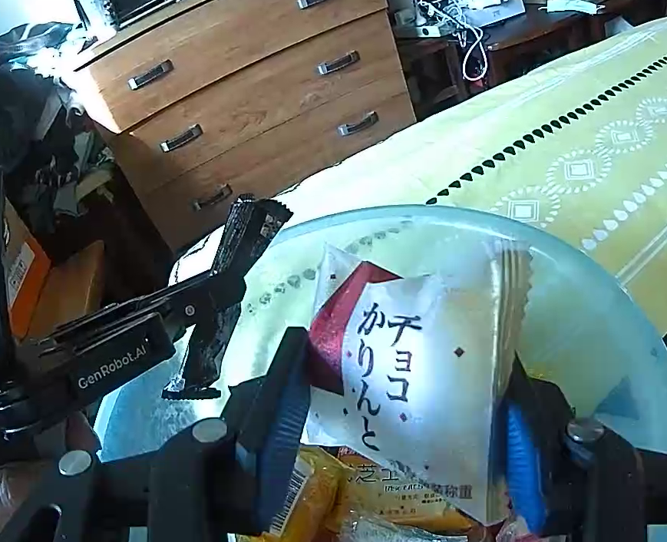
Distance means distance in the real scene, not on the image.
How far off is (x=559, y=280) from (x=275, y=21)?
37.72 inches

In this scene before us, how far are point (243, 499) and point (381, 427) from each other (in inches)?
1.56

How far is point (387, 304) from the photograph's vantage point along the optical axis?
101 mm

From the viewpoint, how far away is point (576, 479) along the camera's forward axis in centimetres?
6.5

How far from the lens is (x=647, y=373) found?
20.5 cm

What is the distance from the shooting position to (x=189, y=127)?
106.1 cm

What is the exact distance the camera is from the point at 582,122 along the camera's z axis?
55.5 centimetres

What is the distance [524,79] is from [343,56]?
561mm

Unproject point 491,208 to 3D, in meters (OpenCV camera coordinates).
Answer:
(0.176, -0.069, 0.504)

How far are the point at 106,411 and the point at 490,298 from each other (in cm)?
28.6

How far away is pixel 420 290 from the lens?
98 mm

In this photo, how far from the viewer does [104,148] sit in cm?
106.9

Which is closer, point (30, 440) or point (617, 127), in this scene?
point (30, 440)

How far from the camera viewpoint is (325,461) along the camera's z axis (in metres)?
0.255

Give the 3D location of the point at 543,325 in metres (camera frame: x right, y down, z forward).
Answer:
(0.147, 0.041, 0.309)

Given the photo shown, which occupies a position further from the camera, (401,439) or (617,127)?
(617,127)
